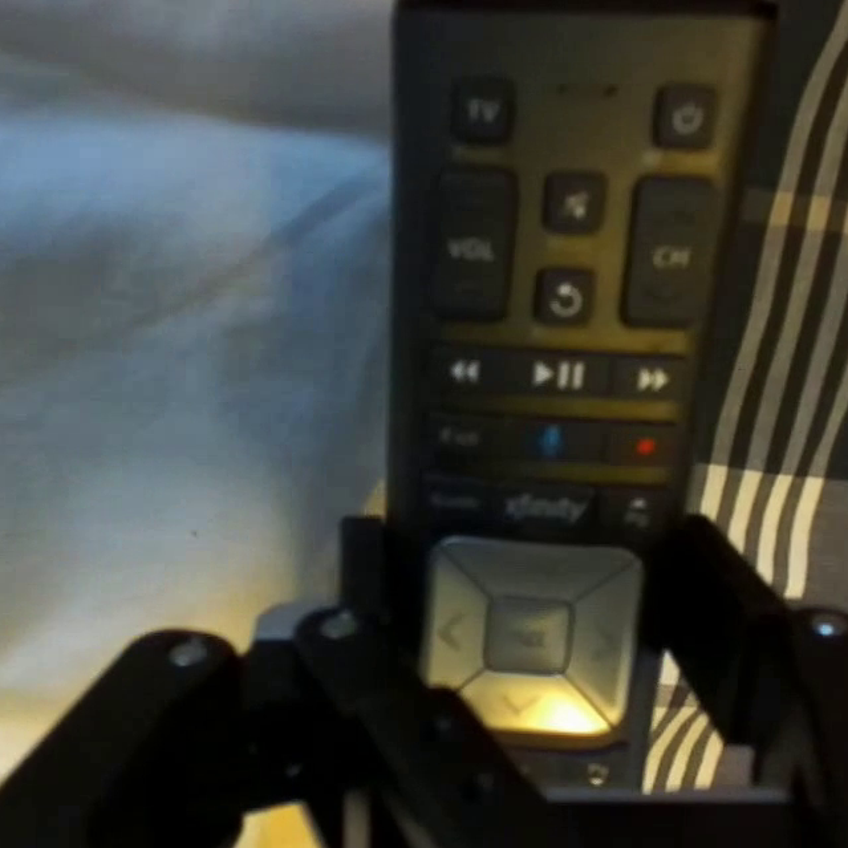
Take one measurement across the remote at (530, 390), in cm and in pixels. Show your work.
Real span ≈ 4.4 cm
Edge pixels: (391, 388), (693, 394)
Span in pixels = sqrt((693 - 391)^2 + (394 - 388)^2) = 302 px
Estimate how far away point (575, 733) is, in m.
0.16
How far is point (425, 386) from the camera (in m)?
0.14
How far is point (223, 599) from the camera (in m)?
0.23
